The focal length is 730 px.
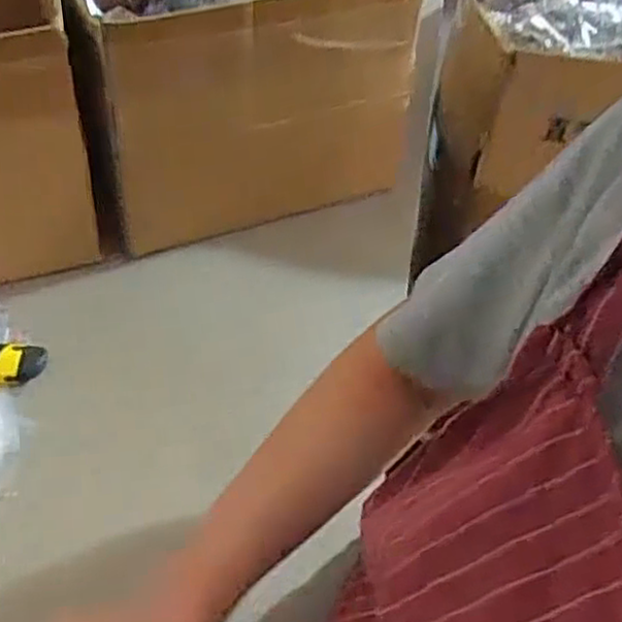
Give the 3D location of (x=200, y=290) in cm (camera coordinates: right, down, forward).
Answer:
(-11.0, -2.0, 70.8)

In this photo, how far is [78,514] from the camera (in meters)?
0.55

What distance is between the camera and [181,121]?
0.64 m

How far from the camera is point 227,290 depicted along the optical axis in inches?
28.09

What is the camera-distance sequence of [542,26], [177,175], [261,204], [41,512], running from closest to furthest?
[41,512] < [177,175] < [261,204] < [542,26]

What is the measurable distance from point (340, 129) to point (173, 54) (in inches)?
7.87

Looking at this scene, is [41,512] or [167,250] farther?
[167,250]

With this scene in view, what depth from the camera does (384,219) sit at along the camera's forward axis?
858 mm

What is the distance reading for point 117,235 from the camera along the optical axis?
2.461ft

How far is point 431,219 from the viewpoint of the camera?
0.86 meters

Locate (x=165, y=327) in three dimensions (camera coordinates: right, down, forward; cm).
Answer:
(-13.7, 1.5, 67.3)

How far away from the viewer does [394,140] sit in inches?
30.36

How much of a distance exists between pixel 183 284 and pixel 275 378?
141 millimetres

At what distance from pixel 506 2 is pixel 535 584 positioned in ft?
2.92

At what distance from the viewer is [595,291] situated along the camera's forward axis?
253 millimetres

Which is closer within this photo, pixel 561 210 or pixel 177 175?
pixel 561 210

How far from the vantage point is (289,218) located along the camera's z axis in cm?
79.1

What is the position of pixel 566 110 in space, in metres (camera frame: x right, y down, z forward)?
(0.265, -0.210, 0.795)

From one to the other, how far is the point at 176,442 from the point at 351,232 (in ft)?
1.16

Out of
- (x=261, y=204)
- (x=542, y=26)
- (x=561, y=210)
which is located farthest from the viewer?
(x=542, y=26)

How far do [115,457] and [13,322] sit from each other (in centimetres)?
16.9

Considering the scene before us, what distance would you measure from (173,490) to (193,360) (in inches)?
4.98
